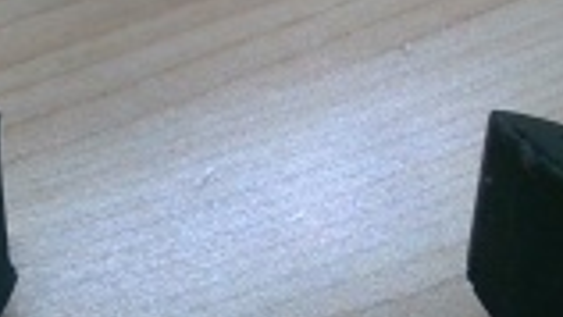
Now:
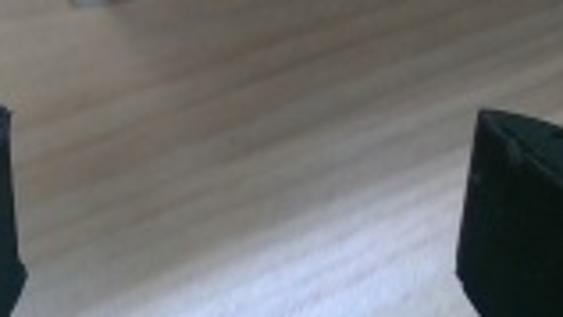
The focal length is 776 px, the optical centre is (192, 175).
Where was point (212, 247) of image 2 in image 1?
out of view
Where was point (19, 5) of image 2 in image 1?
out of view
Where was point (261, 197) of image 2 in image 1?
out of view
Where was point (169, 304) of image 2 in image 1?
out of view
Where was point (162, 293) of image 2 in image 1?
out of view
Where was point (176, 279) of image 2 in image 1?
out of view
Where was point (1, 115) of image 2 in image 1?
on the gripper
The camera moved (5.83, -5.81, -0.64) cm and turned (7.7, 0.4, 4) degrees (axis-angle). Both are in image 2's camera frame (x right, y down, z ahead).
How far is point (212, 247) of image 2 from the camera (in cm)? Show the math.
Match in image 1: out of view, so can't triangulate
Depth by eye ≈ 18.5 cm
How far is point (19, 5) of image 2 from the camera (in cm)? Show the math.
Match in image 1: out of view, so can't triangulate
Depth by eye ≈ 22.4 cm
